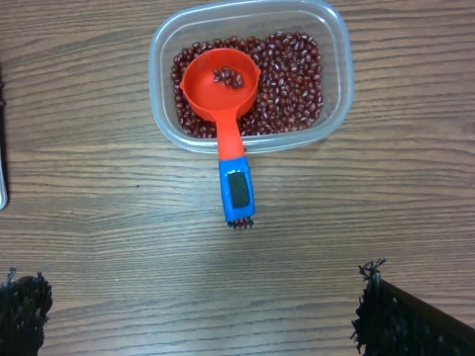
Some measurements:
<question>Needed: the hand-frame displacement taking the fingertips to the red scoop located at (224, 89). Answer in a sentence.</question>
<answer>The fingertips will meet the red scoop located at (224, 89) after a gripper-frame move of 0.5 inches right, 0.8 inches up and 9.1 inches forward.</answer>
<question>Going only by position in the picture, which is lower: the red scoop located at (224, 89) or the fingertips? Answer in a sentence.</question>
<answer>In the picture, the fingertips appear lower than the red scoop located at (224, 89).</answer>
